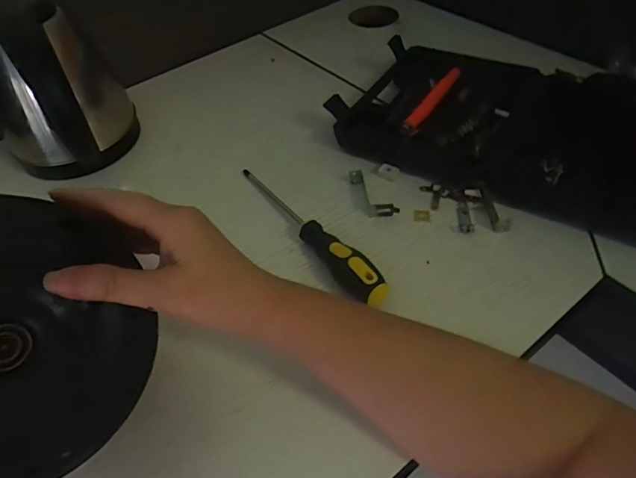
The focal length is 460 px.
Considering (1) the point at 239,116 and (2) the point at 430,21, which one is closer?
(1) the point at 239,116

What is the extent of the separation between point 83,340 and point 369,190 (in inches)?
11.80

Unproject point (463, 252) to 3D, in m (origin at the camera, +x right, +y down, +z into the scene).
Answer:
(0.130, 0.012, 0.410)

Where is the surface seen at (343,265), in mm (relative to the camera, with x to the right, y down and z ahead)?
(21, 22, 377)

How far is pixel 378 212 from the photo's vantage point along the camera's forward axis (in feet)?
1.45

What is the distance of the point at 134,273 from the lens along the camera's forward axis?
0.24 m

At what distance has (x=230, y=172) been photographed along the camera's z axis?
0.51 metres

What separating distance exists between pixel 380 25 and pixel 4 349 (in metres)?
0.70

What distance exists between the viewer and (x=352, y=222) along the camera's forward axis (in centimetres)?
44.6

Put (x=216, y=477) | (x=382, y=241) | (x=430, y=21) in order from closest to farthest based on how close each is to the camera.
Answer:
(x=216, y=477), (x=382, y=241), (x=430, y=21)

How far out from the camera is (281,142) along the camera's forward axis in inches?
21.02

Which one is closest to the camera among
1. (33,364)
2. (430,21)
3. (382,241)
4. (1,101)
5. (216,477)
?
(33,364)

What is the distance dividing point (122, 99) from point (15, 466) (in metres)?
0.43

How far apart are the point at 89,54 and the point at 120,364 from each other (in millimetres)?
395

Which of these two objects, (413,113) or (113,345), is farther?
(413,113)

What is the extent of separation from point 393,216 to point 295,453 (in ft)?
0.76

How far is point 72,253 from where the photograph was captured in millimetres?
249

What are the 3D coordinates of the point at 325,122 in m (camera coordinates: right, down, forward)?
(0.009, -0.139, 0.551)

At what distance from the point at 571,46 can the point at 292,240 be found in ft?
1.82

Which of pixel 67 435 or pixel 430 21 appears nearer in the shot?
pixel 67 435

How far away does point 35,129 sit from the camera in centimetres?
50.2

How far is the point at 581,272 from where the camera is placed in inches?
15.13

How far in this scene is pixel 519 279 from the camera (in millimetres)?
384
